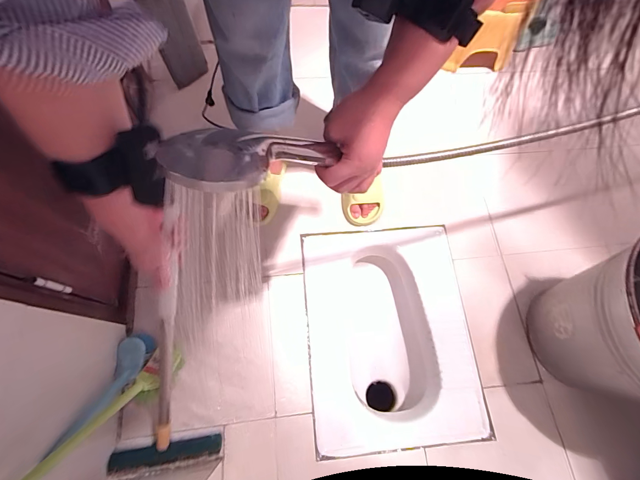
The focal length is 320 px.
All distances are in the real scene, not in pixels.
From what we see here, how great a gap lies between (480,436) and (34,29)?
2.904ft

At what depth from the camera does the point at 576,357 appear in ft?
1.985

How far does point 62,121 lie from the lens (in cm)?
24.8

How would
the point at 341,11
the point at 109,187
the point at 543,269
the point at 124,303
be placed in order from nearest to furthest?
1. the point at 109,187
2. the point at 341,11
3. the point at 124,303
4. the point at 543,269

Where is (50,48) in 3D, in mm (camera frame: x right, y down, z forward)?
(-164, -117, 198)

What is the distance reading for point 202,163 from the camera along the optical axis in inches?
10.53

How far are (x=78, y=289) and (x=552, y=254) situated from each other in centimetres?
107.1

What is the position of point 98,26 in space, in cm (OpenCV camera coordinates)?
(-14.7, -14.2, 21.5)

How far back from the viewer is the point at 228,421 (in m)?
0.662

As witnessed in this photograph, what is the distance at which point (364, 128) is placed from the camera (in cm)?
31.3

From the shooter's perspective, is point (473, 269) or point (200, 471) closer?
point (200, 471)

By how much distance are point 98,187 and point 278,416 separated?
57.9cm

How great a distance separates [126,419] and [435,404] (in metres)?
0.648

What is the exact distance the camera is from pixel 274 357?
722mm

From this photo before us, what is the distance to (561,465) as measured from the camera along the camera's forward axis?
0.656m

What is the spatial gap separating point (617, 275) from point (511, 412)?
362 mm

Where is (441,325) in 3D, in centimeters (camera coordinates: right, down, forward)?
(28.8, 20.2, 76.6)

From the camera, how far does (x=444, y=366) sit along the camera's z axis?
0.736 m

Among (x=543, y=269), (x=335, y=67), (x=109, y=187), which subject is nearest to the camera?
(x=109, y=187)

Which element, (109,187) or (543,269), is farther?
(543,269)

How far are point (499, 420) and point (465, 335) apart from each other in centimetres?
18.1

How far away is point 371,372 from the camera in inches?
35.21

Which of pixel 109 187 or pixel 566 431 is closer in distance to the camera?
pixel 109 187
